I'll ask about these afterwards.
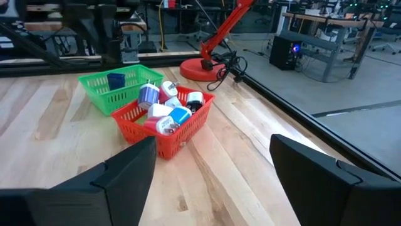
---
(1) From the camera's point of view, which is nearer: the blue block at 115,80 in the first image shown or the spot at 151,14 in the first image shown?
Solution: the blue block at 115,80 in the first image shown
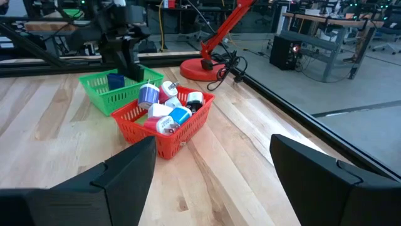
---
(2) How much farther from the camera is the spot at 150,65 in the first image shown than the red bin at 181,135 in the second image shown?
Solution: 36.6 centimeters
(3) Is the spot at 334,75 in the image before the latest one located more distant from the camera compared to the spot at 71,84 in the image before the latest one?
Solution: yes
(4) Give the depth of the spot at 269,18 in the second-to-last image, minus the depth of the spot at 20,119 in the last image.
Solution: 449.7 centimeters
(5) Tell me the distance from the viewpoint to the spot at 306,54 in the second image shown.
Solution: around 313.2 centimeters
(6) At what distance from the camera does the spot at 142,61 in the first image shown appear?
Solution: around 67.2 centimeters
